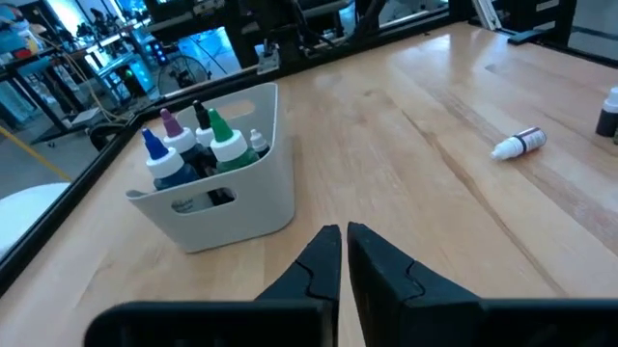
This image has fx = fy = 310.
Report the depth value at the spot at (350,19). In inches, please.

Around 33.7 in.

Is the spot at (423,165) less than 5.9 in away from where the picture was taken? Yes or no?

No.

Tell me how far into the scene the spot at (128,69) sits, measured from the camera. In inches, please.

Around 149.8 in.

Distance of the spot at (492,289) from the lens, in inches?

Around 7.8 in.

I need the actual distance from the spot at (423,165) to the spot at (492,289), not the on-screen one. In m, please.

Around 0.144 m.

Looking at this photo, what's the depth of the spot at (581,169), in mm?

Around 252 mm.

